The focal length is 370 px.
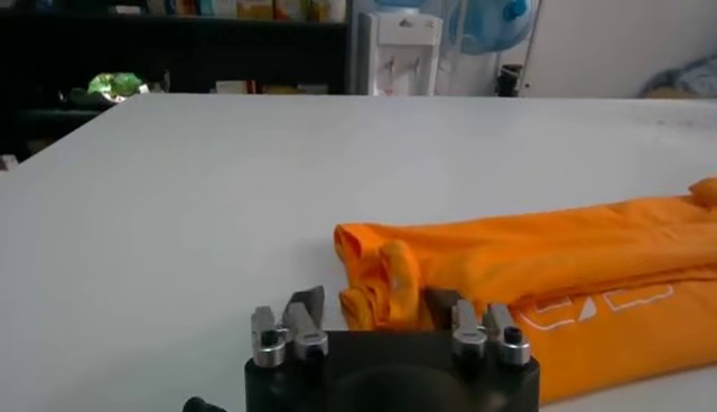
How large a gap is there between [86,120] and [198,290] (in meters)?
1.740

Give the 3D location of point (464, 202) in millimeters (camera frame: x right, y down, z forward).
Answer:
(96, -7, 344)

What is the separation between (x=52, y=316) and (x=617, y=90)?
2.658 metres

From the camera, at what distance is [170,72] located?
1744 mm

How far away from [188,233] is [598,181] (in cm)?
40.9

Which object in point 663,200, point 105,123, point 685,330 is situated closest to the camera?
point 685,330

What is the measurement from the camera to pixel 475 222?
296 millimetres

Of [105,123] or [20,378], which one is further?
[105,123]

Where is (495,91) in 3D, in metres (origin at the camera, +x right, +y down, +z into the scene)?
(0.732, -0.646, 2.003)

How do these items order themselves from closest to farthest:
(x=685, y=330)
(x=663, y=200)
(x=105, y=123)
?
(x=685, y=330) → (x=663, y=200) → (x=105, y=123)

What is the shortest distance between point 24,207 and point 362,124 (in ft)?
1.237

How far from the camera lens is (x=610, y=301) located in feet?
0.840

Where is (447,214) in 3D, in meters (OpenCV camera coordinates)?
(0.076, 0.004, 0.325)

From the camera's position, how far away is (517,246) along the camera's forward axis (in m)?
0.280

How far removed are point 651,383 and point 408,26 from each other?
148.2 cm

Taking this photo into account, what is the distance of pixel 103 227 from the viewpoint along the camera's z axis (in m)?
0.286

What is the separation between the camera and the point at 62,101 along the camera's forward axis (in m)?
1.545

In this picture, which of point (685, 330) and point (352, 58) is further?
point (352, 58)

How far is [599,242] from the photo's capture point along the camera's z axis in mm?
283

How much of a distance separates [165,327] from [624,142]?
585 mm

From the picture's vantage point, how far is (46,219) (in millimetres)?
292

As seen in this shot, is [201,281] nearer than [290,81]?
Yes

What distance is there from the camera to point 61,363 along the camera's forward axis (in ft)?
0.606
